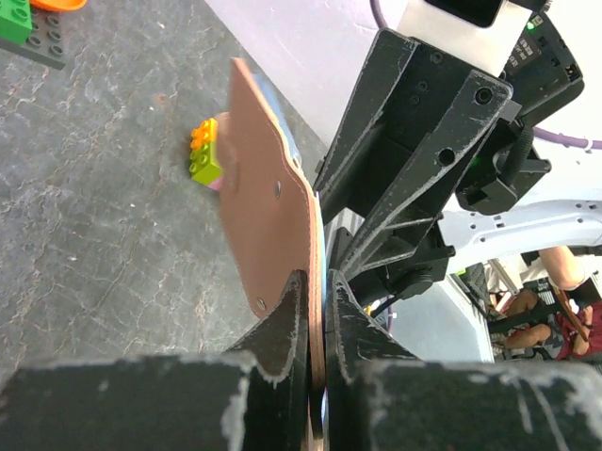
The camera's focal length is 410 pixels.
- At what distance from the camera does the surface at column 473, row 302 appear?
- Around 98.3 cm.
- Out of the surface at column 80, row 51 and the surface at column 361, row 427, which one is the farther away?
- The surface at column 80, row 51.
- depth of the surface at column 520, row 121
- Around 27.8 cm.
